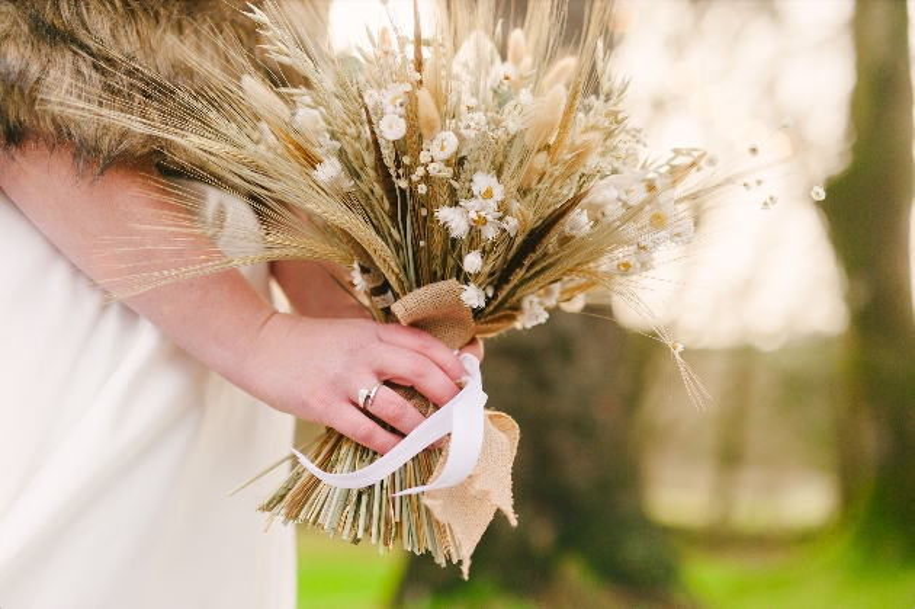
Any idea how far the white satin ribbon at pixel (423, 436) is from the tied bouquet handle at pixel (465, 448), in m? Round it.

Close to 0.05 m.

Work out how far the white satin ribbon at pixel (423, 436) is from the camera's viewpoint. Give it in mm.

Approximately 791 mm.

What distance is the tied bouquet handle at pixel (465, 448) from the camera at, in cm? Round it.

It's 76 cm away.

